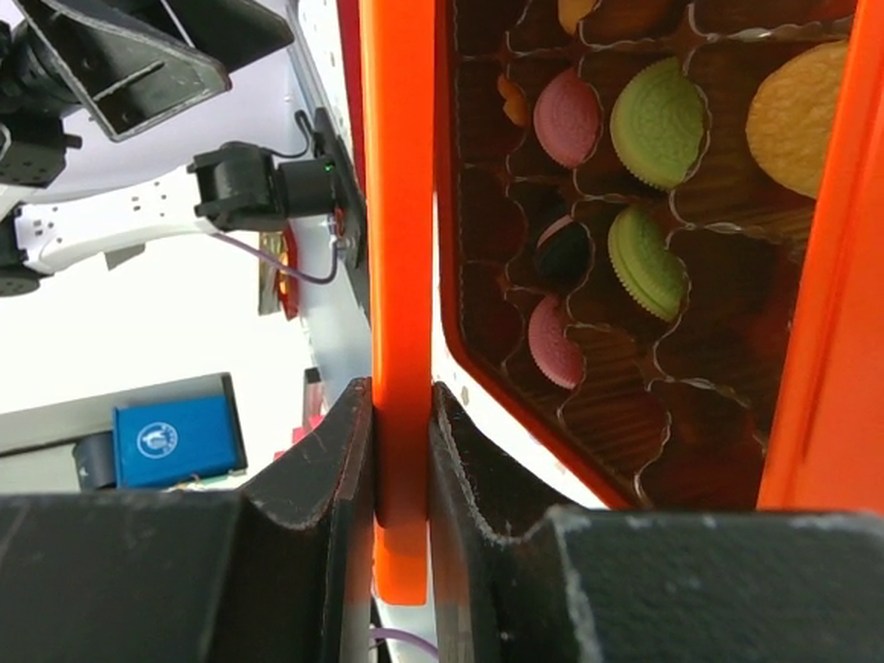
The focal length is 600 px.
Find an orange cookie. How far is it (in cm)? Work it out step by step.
Position in the image: (515, 108)
Endpoints: (507, 78), (520, 125)
Apparent size = √((520 - 507)² + (125 - 78)²) = 49 px
Actual size ≈ 2.0 cm
Distance from the camera = focal length × actual size / apparent size = 600 × 2.0 / 49 = 24.5 cm
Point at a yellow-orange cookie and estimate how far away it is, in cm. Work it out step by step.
Position in the image: (794, 105)
Endpoints: (777, 182), (803, 54)
Apparent size = √((803 - 777)² + (182 - 54)²) = 131 px
Actual size ≈ 3.5 cm
Distance from the camera = focal length × actual size / apparent size = 600 × 3.5 / 131 = 16.0 cm
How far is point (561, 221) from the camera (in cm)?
23.7
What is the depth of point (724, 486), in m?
0.208
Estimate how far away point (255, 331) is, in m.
2.761
